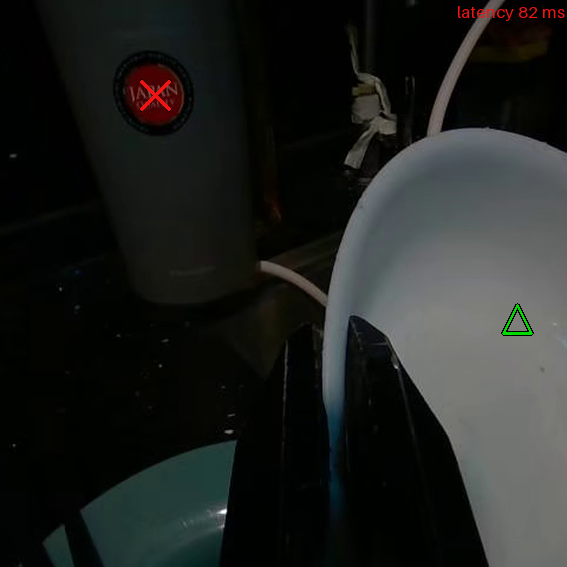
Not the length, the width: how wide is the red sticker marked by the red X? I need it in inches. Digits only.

1.8

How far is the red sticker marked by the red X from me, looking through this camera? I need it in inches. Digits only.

11.5

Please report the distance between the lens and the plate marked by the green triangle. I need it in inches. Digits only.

5.9

